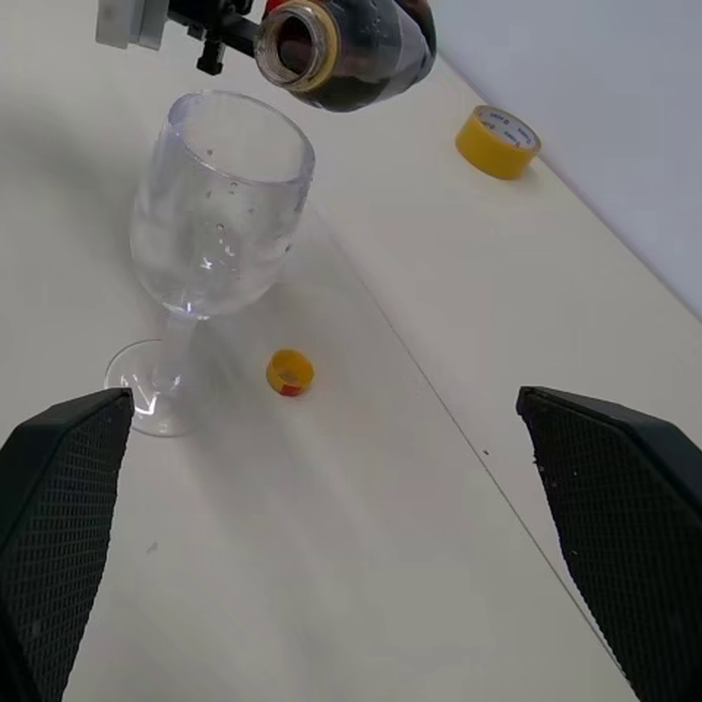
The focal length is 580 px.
To grasp the yellow cap, what opening width is needed?
=> The real width of the yellow cap is roughly 2.9 cm.
